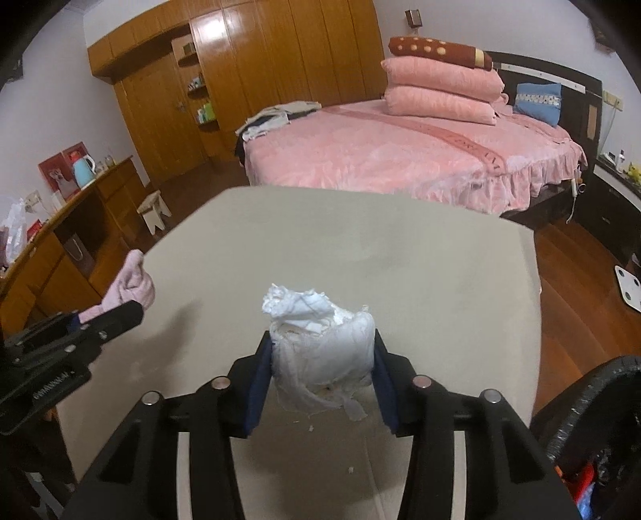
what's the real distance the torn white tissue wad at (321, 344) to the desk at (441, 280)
~17.6 centimeters
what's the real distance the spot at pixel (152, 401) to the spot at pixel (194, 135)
~369.6 centimeters
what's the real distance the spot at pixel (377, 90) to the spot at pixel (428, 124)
~261.2 centimeters
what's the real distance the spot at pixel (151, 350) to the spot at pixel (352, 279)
~23.7 centimeters
